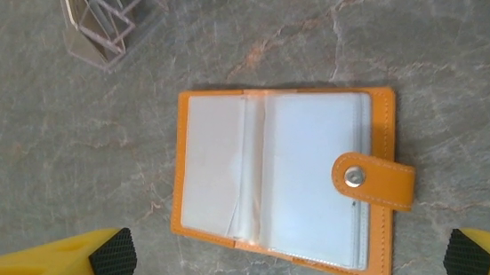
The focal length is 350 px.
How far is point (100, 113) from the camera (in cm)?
33.3
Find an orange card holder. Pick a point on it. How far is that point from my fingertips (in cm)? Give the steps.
Where the fingertips would meet: at (289, 244), depth ≈ 9.3 cm
Orange card holder: at (285, 179), depth ≈ 20.7 cm
Forward = object depth - fingertip depth = 20.7 - 9.3 = 11.4 cm
Right of the fingertips ≈ -0.2 cm
Down from the fingertips ≈ 0.4 cm
Total distance = √(forward² + right² + down²) = √(11.4² + (-0.2)² + 0.4²) = 11.4 cm
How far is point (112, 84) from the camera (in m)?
0.326
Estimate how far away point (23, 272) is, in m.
0.070
